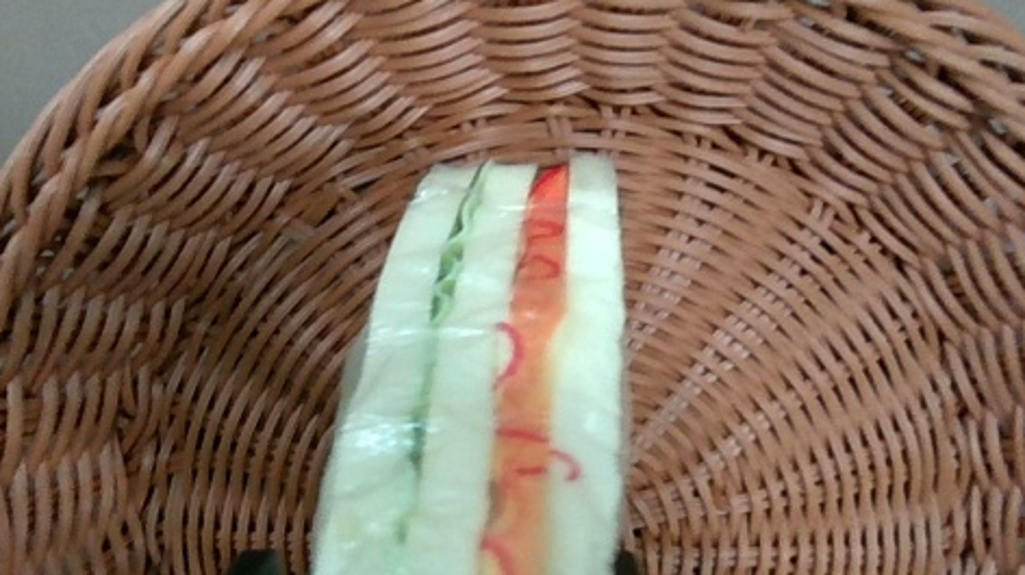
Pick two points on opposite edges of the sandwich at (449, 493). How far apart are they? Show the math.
Real size ≈ 5.1 cm
Opposite edges: (325, 476), (619, 518)
Size in pixels = √((619 - 325)² + (518 - 476)²) = 297 px
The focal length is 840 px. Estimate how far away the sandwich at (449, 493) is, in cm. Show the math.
Distance from the camera = focal length · real size / size in pixels = 840 · 5.1 / 297 = 14.4 cm
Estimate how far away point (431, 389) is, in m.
0.153
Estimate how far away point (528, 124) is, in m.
0.211
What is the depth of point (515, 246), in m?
0.179
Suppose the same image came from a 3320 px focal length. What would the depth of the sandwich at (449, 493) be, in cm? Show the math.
Distance from the camera = focal length · real size / size in pixels = 3320 · 5.1 / 297 = 57.0 cm
